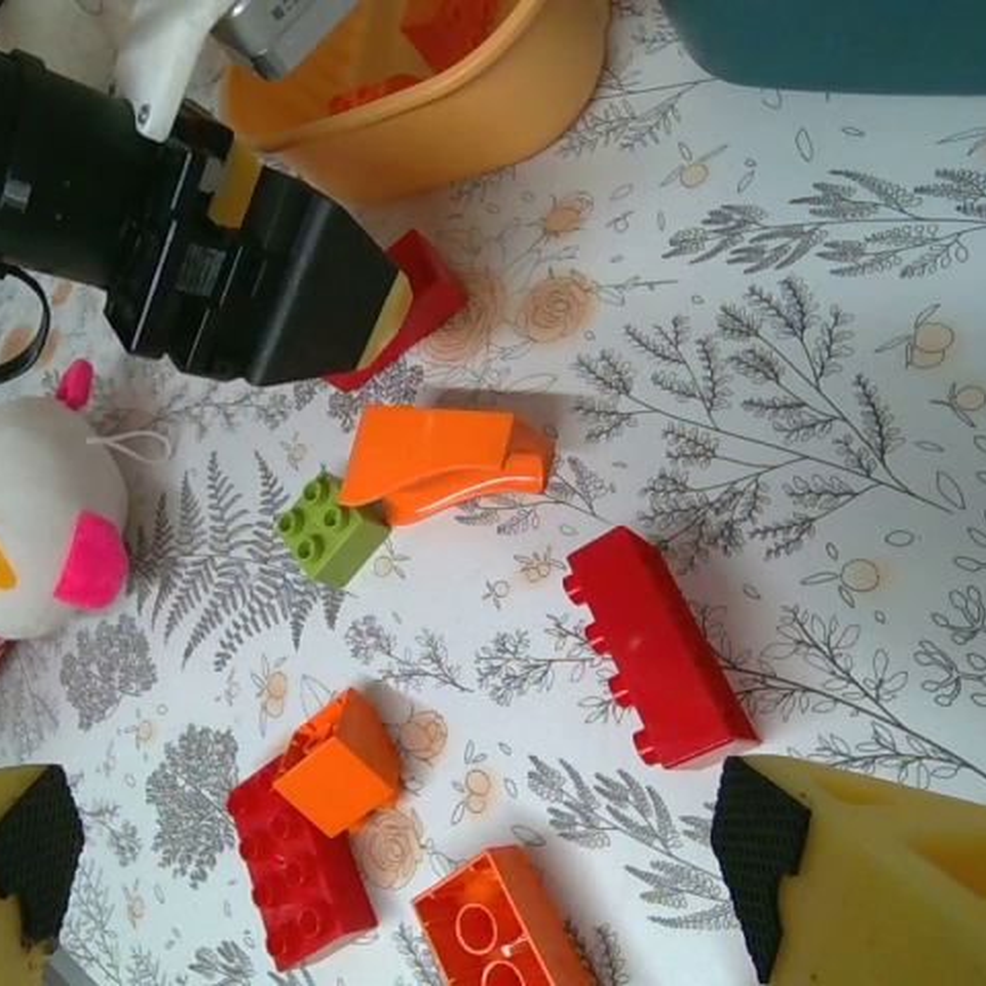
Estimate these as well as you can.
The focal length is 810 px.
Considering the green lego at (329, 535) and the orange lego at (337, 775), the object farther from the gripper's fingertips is the green lego.
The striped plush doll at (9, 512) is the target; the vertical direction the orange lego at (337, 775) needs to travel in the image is up.
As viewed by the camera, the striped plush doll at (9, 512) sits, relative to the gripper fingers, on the left.
